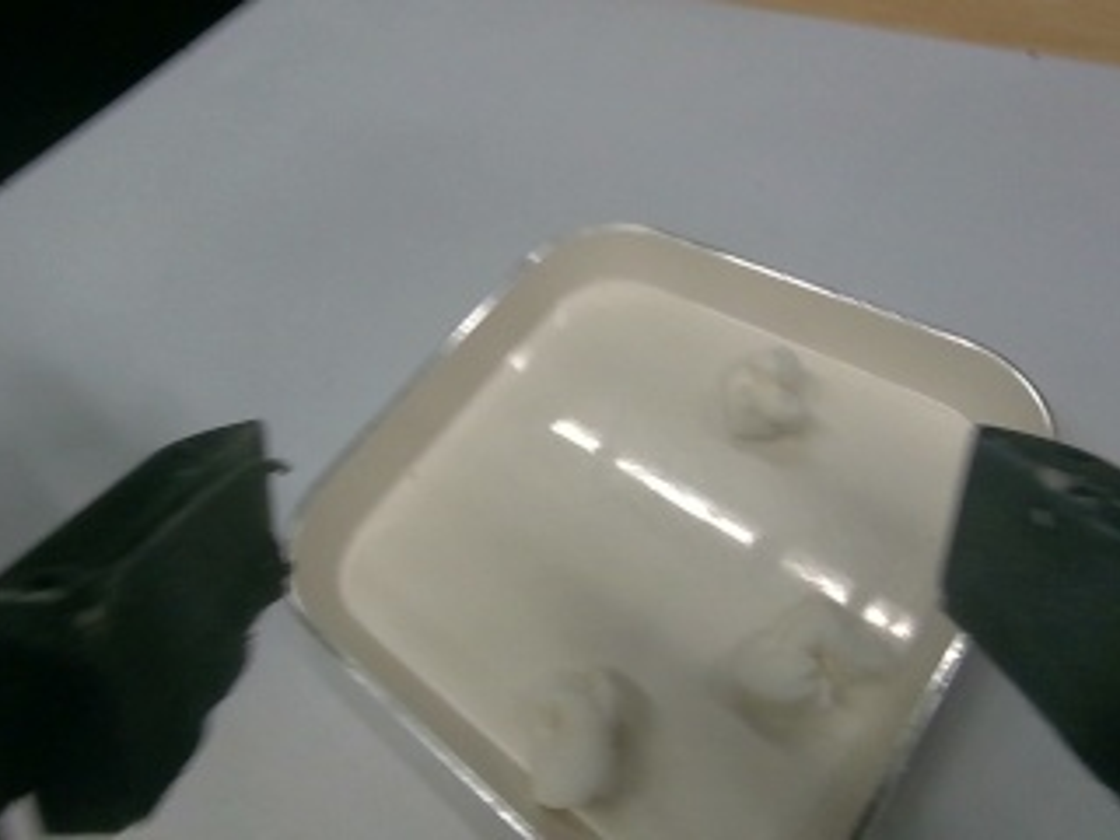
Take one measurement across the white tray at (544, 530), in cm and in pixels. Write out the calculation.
Physical size: about 15.2 cm
Edges: (364, 435), (949, 669)
Apparent size = sqrt((949 - 364)^2 + (669 - 435)^2) = 630 px
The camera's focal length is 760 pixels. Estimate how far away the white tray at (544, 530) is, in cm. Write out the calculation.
Depth = focal length * physical size / apparent size = 760 * 15.2 / 630 = 18.3 cm
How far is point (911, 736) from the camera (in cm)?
13.9
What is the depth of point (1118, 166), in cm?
22.4
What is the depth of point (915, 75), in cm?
26.9
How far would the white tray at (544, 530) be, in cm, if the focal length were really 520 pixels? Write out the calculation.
Depth = focal length * physical size / apparent size = 520 * 15.2 / 630 = 12.5 cm
